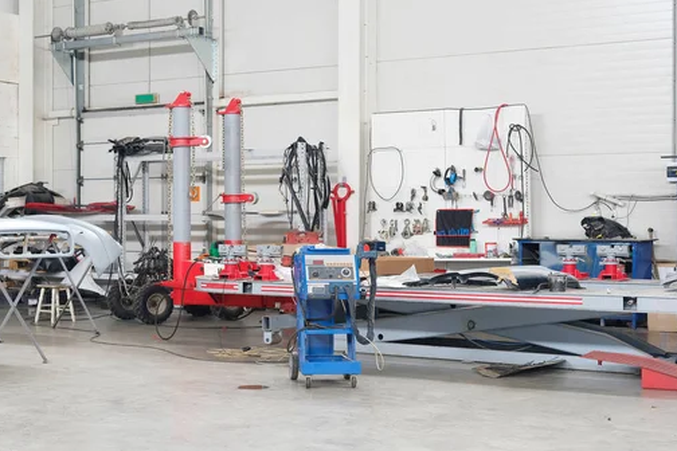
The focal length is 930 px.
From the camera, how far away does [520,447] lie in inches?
159

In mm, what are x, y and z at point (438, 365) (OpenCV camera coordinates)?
(675, 947, 6281)

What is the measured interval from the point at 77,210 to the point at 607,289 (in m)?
7.20

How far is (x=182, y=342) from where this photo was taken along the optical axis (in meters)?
7.56

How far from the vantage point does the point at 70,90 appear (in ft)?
40.1

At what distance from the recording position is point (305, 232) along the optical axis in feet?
31.2

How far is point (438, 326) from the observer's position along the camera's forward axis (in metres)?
6.23

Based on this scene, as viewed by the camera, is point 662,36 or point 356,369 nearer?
point 356,369

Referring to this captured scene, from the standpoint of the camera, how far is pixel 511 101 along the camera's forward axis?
9.57m

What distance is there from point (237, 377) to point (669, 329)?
4419 mm

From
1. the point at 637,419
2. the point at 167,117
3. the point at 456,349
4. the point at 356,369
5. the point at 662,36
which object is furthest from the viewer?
the point at 167,117

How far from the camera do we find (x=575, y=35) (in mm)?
9304

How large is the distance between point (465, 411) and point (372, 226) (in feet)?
17.2

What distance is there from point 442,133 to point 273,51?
8.18 ft

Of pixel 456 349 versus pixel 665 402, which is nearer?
pixel 665 402

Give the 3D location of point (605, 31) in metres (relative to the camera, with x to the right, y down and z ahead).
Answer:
(2.63, -1.91, 9.16)

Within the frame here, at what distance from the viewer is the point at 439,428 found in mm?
4402

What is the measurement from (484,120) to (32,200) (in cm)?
554

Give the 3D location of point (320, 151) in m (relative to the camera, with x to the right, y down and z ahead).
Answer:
(-0.20, -0.80, 9.98)

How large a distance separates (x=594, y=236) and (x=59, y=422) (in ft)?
18.8

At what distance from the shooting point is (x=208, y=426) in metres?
4.45

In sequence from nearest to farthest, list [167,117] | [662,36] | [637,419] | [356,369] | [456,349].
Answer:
[637,419] < [356,369] < [456,349] < [662,36] < [167,117]

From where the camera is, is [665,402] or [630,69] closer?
[665,402]
